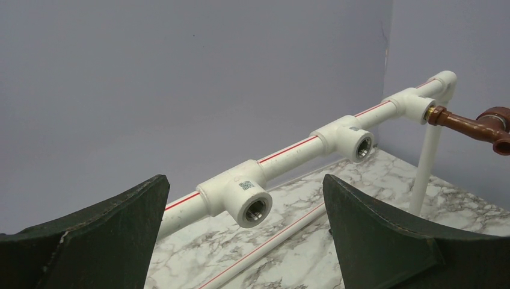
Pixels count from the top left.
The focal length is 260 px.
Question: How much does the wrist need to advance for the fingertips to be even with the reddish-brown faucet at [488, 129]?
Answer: roughly 13.0cm

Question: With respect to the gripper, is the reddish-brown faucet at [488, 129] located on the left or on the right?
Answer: right

